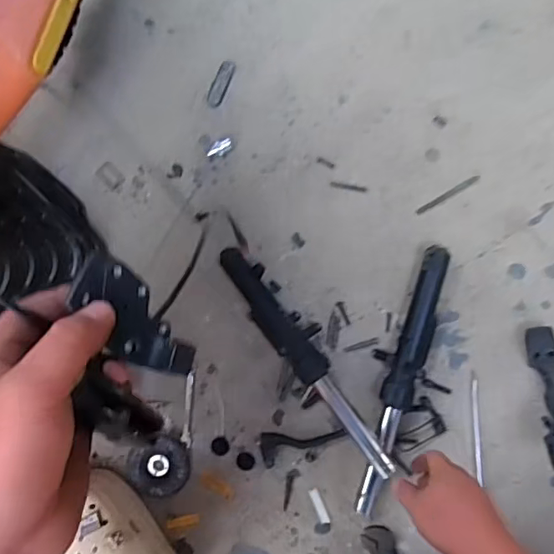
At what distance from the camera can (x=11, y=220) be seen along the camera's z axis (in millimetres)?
649

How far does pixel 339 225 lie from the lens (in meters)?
0.750

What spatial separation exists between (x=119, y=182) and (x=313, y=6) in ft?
1.252

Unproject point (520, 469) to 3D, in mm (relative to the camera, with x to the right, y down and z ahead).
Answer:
(315, 249, 693)

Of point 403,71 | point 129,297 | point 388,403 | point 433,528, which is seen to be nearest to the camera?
point 129,297

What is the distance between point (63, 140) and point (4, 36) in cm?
29.7

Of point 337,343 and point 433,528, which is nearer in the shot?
point 433,528

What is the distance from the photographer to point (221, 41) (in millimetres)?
795

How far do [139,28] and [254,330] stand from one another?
487 mm

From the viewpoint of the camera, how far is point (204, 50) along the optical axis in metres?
0.798

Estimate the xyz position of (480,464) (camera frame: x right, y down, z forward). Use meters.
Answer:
(0.263, 0.241, 0.689)

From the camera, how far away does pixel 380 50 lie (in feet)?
2.493

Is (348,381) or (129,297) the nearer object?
(129,297)

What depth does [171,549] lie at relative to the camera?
71.5cm

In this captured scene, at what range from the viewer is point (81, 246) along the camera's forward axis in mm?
704

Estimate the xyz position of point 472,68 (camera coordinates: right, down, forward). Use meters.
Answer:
(0.270, -0.288, 0.746)

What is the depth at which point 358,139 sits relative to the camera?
0.752m

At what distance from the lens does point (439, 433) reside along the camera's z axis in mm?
701

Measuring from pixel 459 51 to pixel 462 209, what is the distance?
0.725 feet

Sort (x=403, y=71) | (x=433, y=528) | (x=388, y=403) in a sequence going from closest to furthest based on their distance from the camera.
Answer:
1. (x=433, y=528)
2. (x=388, y=403)
3. (x=403, y=71)

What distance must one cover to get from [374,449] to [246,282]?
0.897ft

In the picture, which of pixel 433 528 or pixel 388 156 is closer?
pixel 433 528

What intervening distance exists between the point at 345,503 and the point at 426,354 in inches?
9.05
